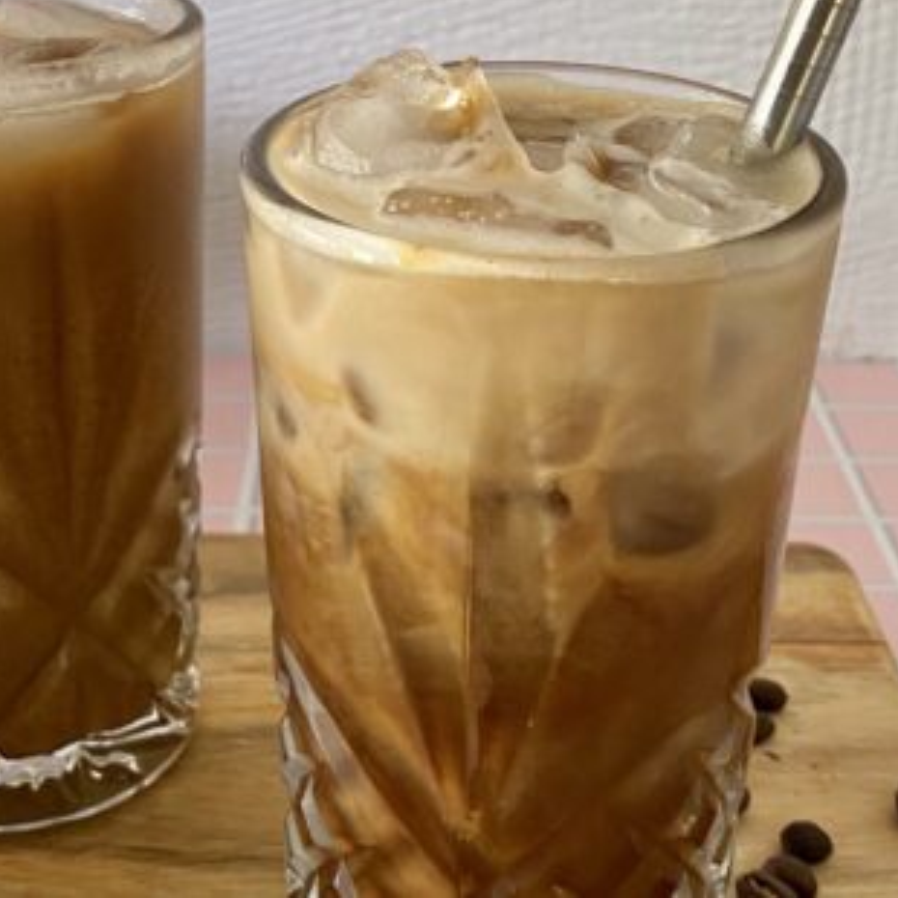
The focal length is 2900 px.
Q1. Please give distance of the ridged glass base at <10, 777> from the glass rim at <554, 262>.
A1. About 16.4 cm.

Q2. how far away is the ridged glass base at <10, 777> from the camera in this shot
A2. 49.2 cm from the camera.

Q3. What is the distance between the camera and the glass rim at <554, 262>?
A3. Maybe 38.2 cm.

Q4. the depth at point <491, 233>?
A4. 38.7 cm from the camera.

